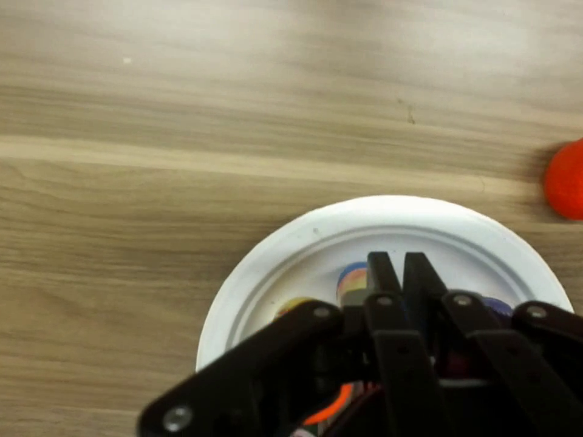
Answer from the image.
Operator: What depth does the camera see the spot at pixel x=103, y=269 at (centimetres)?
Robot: 26.7 centimeters
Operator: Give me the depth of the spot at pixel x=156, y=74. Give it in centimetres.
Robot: 24.3 centimeters
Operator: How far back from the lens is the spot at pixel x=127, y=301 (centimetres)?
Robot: 27.0 centimeters
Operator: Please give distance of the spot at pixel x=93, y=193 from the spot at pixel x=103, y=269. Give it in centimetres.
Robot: 4.5 centimeters
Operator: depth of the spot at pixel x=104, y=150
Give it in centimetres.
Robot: 25.3 centimeters
